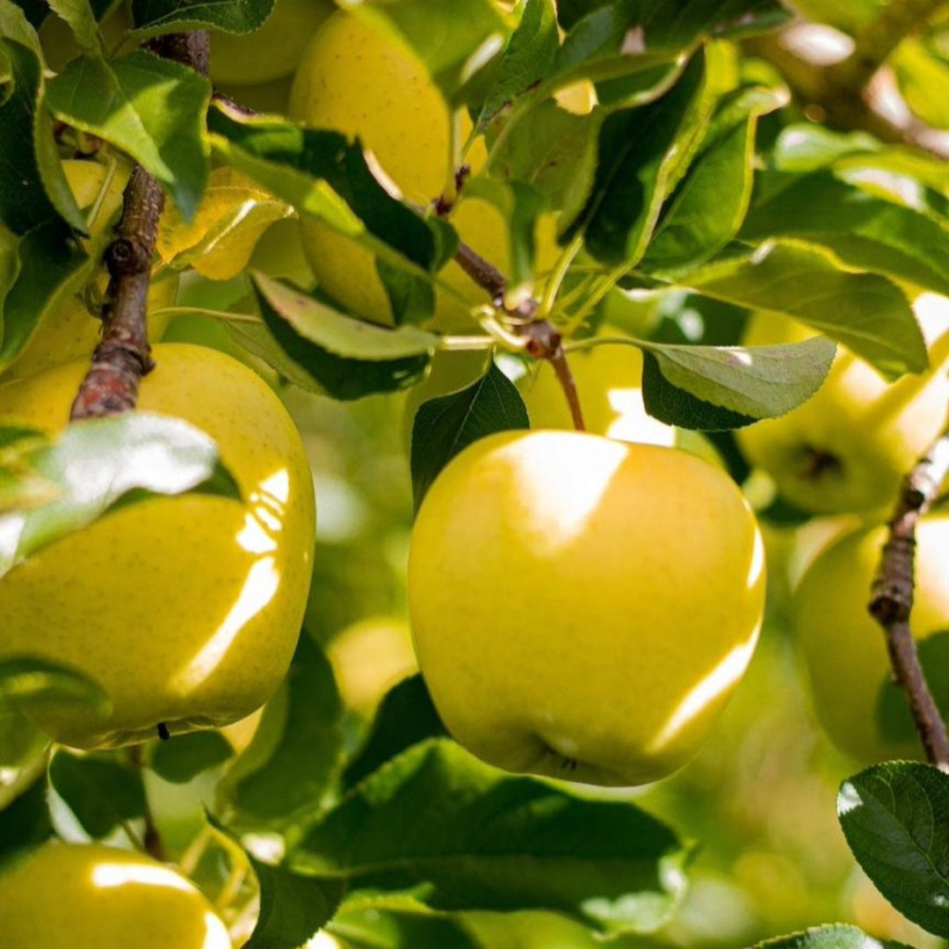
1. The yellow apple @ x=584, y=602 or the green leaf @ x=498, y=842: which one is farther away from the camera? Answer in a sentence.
The green leaf lies farther out.
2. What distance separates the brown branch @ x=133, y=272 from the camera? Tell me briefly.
45.1 centimeters from the camera.
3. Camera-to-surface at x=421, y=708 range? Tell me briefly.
58.6 centimeters from the camera.
